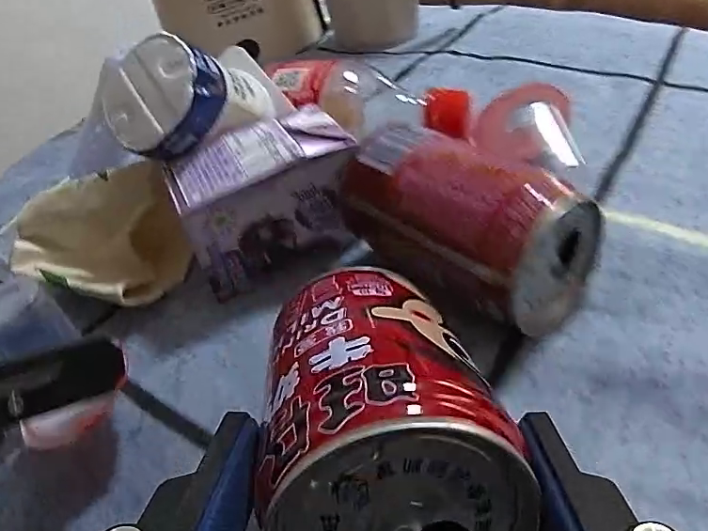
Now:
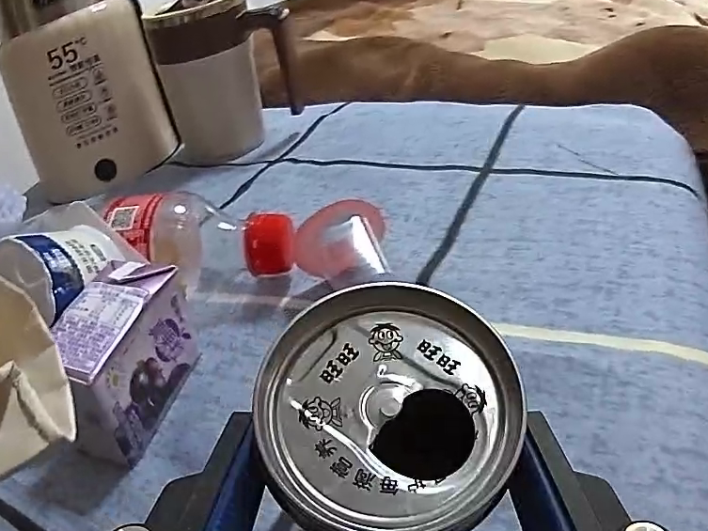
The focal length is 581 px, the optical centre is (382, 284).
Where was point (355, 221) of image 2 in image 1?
[541, 107]
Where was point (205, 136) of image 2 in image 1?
[358, 23]
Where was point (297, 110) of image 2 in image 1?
[455, 6]
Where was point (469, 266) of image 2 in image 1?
[655, 171]
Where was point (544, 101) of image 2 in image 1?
[704, 27]
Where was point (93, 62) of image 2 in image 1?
out of view
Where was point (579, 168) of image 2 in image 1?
out of view
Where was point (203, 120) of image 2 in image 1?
[357, 6]
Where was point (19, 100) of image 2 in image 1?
out of view
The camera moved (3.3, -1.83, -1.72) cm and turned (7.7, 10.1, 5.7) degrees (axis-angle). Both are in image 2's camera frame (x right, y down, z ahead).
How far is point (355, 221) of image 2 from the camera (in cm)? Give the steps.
Match in image 1: (541, 107)
Lens distortion: too large to triangulate
Depth ≈ 26.8 cm
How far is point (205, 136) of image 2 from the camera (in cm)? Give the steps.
Match in image 1: (358, 23)
Lens distortion: too large to triangulate
Depth ≈ 45.0 cm
